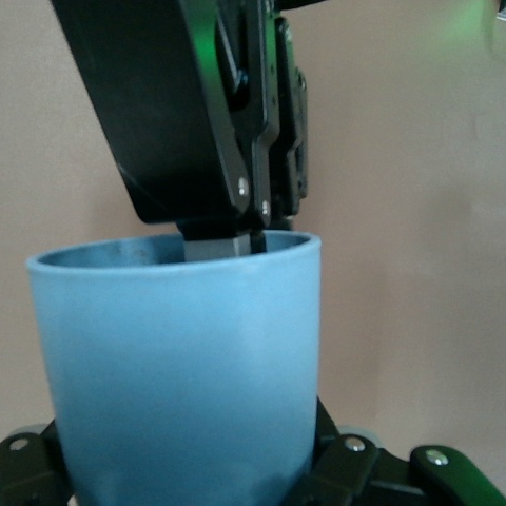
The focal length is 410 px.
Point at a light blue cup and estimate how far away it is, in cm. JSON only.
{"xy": [181, 364], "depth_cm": 7.8}
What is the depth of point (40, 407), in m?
0.38
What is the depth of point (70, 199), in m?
0.39
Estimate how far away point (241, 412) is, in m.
0.08
